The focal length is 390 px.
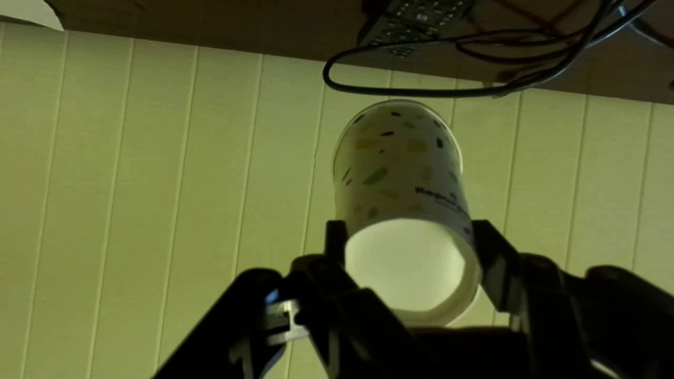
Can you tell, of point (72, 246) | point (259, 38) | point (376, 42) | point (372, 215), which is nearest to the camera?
point (372, 215)

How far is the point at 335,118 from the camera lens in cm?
48.1

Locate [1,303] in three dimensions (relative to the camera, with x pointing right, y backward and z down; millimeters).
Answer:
(-416, -478, 138)

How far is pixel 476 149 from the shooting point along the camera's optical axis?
483 millimetres

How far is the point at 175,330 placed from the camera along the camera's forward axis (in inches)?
18.96

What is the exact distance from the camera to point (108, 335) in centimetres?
48.0

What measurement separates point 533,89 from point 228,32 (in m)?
0.36

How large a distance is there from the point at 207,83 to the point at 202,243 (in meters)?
0.20

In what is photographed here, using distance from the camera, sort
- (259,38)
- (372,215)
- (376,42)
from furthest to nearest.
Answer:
(259,38)
(376,42)
(372,215)

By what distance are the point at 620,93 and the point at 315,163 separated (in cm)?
37.0

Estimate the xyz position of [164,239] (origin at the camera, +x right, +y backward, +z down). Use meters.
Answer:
(-0.219, -0.484, 0.060)

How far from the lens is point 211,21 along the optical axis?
0.39 m

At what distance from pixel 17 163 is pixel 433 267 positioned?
1.812ft

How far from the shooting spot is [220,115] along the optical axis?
48.5 centimetres

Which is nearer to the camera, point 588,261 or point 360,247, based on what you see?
point 360,247

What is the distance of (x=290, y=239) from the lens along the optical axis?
0.49m

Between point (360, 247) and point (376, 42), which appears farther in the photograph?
point (376, 42)

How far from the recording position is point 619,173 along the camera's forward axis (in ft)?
1.58

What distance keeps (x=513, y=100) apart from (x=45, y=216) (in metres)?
0.60

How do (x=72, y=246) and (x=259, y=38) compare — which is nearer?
(x=259, y=38)

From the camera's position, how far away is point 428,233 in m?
0.14

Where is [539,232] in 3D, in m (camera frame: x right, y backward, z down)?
(0.253, -0.487, 0.052)

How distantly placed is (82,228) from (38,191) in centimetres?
7.2
